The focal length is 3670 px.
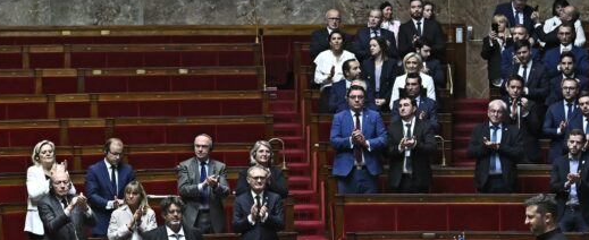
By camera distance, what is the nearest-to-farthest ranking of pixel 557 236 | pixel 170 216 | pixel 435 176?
pixel 557 236 < pixel 170 216 < pixel 435 176

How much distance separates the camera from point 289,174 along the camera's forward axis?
779 inches

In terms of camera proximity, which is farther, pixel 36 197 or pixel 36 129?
pixel 36 129

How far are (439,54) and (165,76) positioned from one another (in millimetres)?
1596

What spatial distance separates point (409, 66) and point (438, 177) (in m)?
0.78

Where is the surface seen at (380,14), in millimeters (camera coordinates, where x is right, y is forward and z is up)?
(497, 21172, 612)

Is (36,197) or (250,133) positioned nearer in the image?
(36,197)

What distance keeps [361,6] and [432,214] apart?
8.32 meters

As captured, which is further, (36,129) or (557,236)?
(36,129)

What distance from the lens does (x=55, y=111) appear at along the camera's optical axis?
20034mm

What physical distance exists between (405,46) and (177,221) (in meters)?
5.73

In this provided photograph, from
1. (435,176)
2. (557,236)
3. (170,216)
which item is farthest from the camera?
(435,176)

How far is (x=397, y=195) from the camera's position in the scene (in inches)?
676

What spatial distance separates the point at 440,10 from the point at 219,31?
1.59 meters

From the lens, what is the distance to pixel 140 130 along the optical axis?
1952cm

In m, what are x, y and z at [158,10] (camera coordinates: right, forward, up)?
(-0.94, 25.30, 0.76)

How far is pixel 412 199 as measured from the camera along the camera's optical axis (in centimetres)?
1713

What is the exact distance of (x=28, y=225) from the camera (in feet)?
53.8

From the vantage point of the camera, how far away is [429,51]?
20.6m

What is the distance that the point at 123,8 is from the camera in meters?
25.2

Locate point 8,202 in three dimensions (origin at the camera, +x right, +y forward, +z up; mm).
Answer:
(-1384, 17731, -398)

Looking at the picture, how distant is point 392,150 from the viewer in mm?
17788

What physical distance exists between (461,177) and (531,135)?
54 cm
